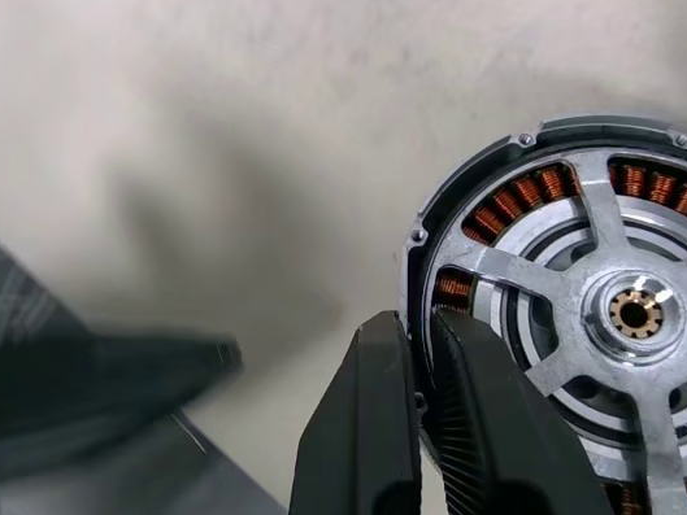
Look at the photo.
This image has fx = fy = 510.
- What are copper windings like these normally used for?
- Creating a magnetic field
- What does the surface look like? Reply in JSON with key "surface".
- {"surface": "plain, pale, off-white"}
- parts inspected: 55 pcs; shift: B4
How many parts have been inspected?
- 55 pieces have been inspected.
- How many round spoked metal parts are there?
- There is one round spoked metal part.
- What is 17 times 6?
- 17 times 6 is 102.
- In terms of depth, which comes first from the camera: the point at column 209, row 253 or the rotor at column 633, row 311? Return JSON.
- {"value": "rotor at column 633, row 311"}
